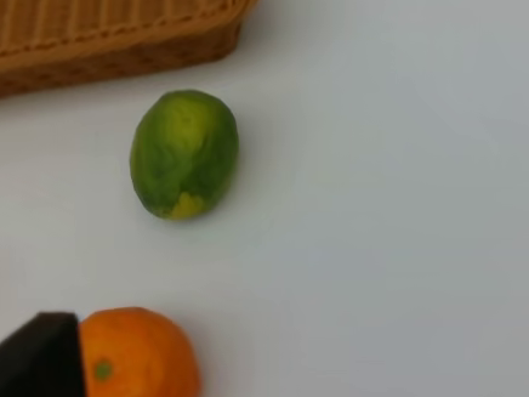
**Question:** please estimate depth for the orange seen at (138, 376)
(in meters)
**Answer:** 0.347 m

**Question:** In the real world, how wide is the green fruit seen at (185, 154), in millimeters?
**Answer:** 62 mm

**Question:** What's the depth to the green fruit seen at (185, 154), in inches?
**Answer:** 16.5 in

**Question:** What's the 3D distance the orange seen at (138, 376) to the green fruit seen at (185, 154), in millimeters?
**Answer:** 127 mm

